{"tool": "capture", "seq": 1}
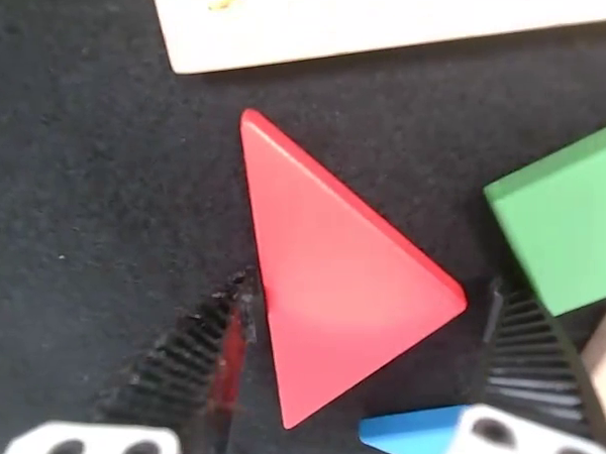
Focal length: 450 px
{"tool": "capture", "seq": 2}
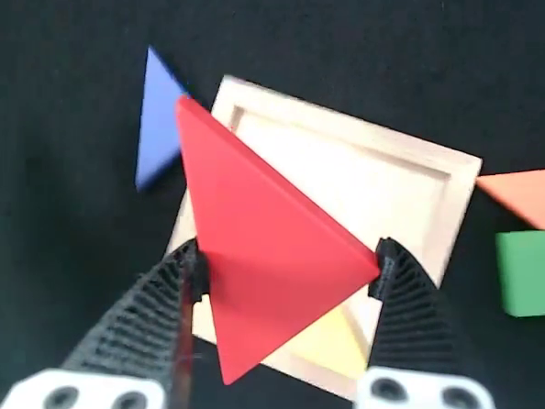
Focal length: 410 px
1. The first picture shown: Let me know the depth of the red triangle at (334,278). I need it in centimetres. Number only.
11.5
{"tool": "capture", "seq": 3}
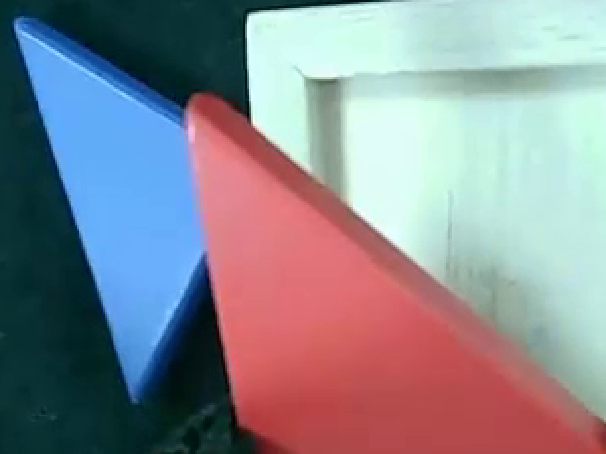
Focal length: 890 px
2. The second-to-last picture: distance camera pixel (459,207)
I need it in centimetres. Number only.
18.0
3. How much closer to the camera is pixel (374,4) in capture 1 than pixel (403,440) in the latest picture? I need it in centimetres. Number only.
3.4
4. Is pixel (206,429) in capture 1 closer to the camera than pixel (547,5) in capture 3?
yes
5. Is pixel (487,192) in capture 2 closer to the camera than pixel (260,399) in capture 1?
no
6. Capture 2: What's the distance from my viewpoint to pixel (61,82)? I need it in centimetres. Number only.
22.0
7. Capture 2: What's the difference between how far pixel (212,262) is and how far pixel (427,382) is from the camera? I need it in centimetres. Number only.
5.5
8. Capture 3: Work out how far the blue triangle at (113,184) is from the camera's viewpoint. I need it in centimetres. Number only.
16.2
